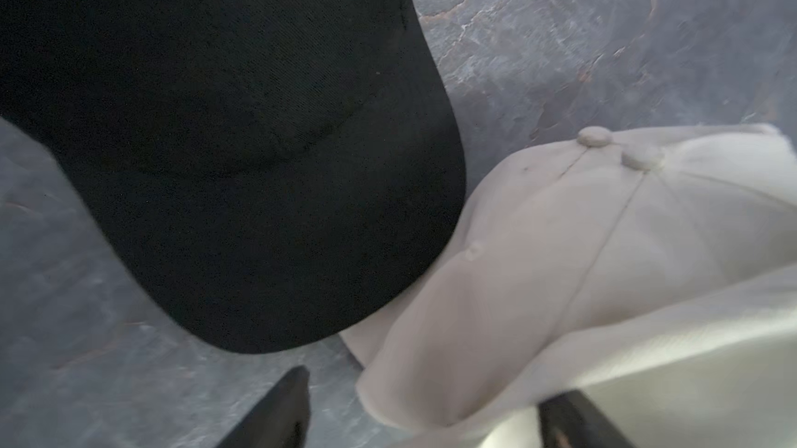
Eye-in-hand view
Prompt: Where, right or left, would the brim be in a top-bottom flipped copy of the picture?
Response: left

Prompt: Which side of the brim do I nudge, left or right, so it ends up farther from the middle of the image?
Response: right

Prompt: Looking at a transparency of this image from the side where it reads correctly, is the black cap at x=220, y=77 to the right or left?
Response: left

